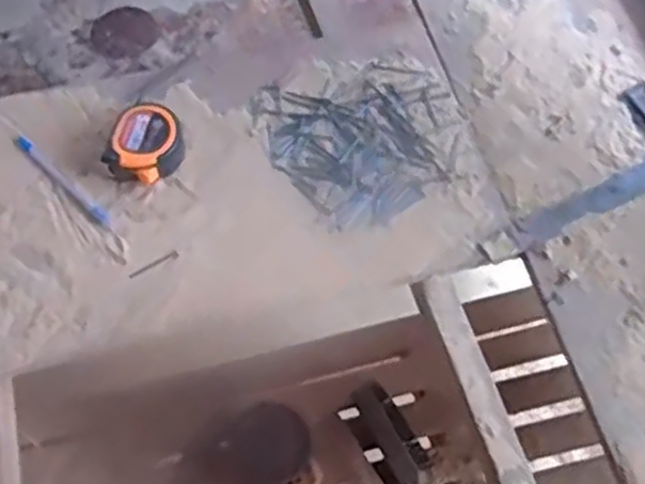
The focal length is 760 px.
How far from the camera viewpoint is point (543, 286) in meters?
0.71

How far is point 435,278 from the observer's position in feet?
2.37

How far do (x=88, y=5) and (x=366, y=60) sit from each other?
1.33 meters

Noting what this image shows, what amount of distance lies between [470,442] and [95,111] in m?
0.61

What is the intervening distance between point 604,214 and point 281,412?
484 millimetres

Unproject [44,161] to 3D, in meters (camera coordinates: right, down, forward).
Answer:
(-0.279, -0.080, 0.749)

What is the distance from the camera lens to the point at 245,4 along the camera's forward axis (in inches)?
74.57

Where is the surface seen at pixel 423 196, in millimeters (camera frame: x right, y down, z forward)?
(98, -45, 749)

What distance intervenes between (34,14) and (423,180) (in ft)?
4.75

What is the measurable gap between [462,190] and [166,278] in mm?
301

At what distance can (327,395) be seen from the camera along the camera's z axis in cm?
101.2

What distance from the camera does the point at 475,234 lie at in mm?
728

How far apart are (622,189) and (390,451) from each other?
1.473 ft

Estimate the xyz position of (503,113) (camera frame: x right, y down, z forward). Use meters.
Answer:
(0.190, -0.136, 0.811)

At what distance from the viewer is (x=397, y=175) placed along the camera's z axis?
0.76m

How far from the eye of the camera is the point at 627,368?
682mm

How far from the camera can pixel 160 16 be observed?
6.261 ft

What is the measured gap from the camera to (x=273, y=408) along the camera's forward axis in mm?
1002
